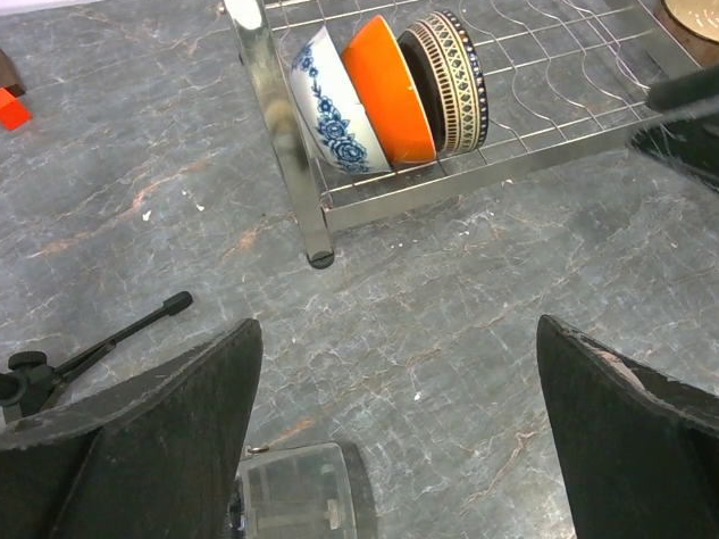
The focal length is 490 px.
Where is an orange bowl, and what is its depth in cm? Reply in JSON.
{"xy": [374, 61], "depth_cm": 33.9}
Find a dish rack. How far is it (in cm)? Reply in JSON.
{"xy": [575, 49], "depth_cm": 55.1}
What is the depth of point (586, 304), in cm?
41.1
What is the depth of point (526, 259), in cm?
42.8
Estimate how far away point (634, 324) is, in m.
0.40
